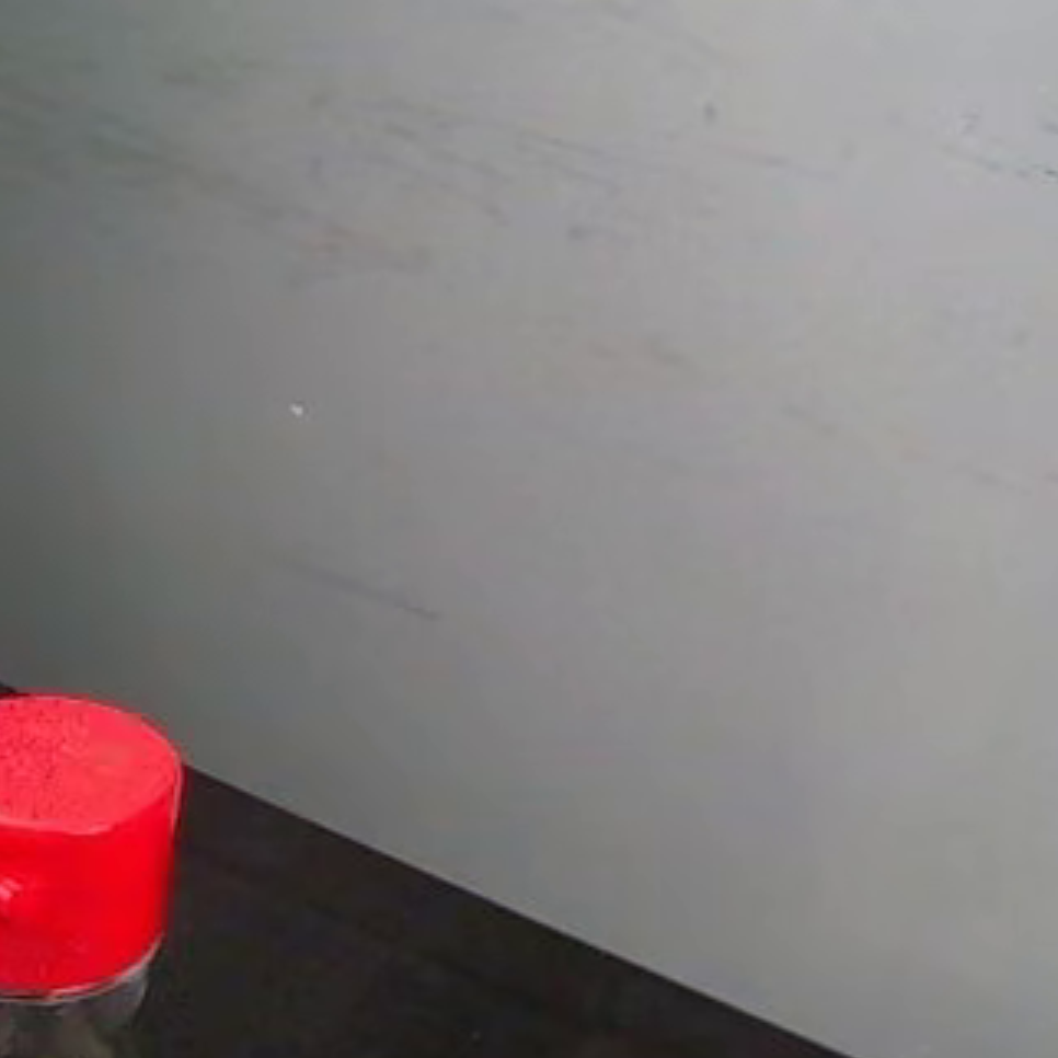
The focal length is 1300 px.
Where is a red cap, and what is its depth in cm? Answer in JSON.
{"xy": [44, 800], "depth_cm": 13.9}
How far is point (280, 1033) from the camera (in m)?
0.358
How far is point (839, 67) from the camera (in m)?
0.580
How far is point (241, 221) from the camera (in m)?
0.699
